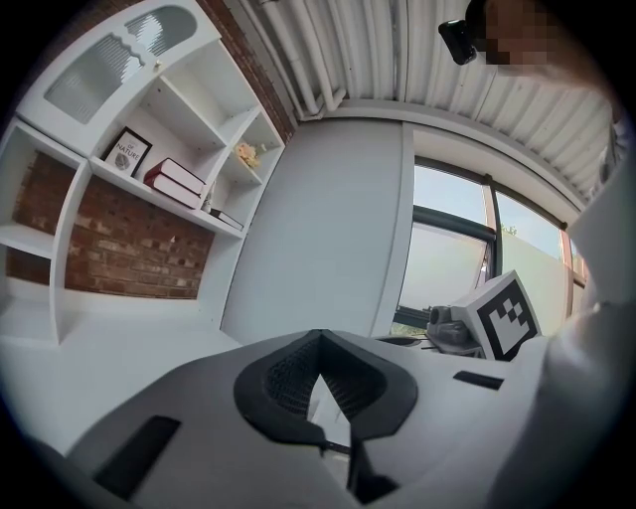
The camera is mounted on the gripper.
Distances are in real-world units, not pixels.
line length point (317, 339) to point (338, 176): 117.1 cm.
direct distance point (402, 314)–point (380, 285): 39.5 cm.
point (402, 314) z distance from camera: 97.6 cm.
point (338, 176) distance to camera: 105.8 cm.
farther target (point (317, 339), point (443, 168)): Point (443, 168).
